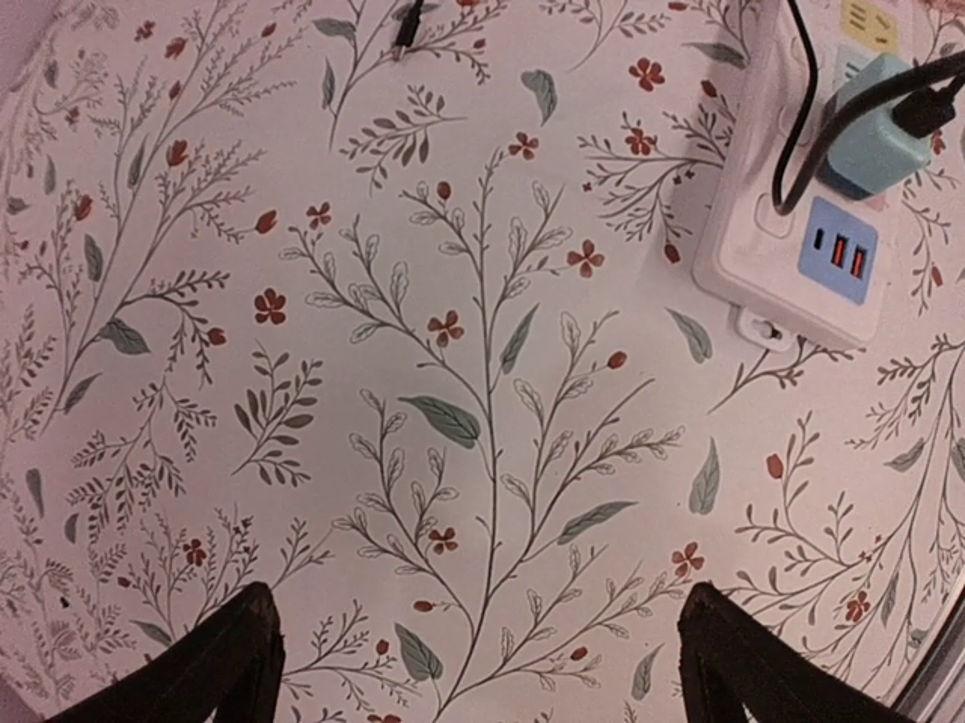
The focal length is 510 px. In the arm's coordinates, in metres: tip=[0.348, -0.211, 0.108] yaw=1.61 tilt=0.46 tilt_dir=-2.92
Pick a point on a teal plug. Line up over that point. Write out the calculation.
Teal plug: at (872, 157)
Spot straight below the gripper: (504, 491)
Error right in the picture: about 0.128 m
Error up in the picture: about 0.120 m
Picture right, in the arm's axes = (cos(yaw), sin(yaw)) = (cos(1.61), sin(1.61)) = (-0.039, 0.999)
Picture up, in the arm's axes = (-sin(yaw), cos(yaw)) = (-0.999, -0.039)
Move = error right * picture right + error up * picture up = 0.128 * (-0.039, 0.999) + 0.120 * (-0.999, -0.039) = (-0.125, 0.123) m
Goal = tip + move = (0.348, -0.211) + (-0.125, 0.123) = (0.223, -0.088) m
Length of the move = sqrt((-0.125)^2 + 0.123^2) = 0.175 m
Lined up before the move (within 0.02 m)? 0.175 >= 0.02, so no
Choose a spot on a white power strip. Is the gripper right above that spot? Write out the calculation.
White power strip: at (751, 262)
Spot straight below the gripper: (504, 491)
Error right in the picture: about 0.090 m
Error up in the picture: about 0.088 m
Picture right, in the arm's axes = (cos(yaw), sin(yaw)) = (cos(1.61), sin(1.61)) = (-0.039, 0.999)
Picture up, in the arm's axes = (-sin(yaw), cos(yaw)) = (-0.999, -0.039)
Move = error right * picture right + error up * picture up = 0.090 * (-0.039, 0.999) + 0.088 * (-0.999, -0.039) = (-0.091, 0.086) m
Goal = tip + move = (0.348, -0.211) + (-0.091, 0.086) = (0.257, -0.125) m
Length of the move = sqrt((-0.091)^2 + 0.086^2) = 0.125 m
Lined up (within 0.02 m)? 0.125 >= 0.02, so no
